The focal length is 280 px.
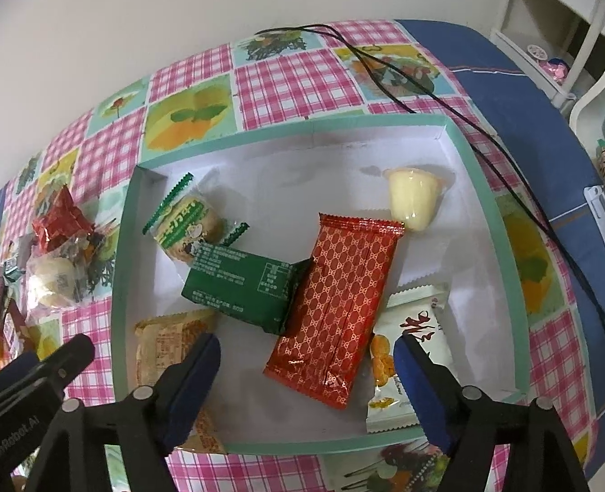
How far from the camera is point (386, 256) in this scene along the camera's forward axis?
0.167 meters

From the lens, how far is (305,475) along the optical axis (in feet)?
0.468

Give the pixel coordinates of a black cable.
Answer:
[471, 124]

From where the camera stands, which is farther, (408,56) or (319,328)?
(408,56)

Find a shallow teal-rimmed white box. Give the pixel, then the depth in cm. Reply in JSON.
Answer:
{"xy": [485, 196], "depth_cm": 17.6}

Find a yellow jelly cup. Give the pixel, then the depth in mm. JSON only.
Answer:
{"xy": [414, 196], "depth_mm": 173}

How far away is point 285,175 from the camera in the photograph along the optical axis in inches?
8.89

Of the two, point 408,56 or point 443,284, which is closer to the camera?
point 443,284

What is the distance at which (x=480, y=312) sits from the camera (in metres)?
0.168

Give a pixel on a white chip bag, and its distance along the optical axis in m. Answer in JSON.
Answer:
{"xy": [425, 325], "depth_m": 0.153}

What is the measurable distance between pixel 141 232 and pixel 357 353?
8.02 inches

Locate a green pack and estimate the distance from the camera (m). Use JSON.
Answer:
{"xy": [240, 289], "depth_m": 0.169}

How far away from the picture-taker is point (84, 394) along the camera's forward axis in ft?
0.581

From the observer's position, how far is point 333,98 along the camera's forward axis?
254 millimetres

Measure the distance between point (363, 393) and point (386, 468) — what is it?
0.062 metres

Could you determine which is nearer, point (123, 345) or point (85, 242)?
point (123, 345)

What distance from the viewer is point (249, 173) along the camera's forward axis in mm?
231

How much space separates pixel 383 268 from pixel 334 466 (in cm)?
14.0

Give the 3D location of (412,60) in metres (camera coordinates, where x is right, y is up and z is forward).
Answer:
(0.137, 0.236, 0.272)

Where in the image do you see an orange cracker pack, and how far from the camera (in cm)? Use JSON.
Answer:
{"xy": [166, 347], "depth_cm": 14.8}

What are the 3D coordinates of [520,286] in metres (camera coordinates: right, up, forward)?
(0.149, -0.025, 0.145)

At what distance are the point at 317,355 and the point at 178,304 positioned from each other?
0.114 metres

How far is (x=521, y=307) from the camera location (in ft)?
0.468
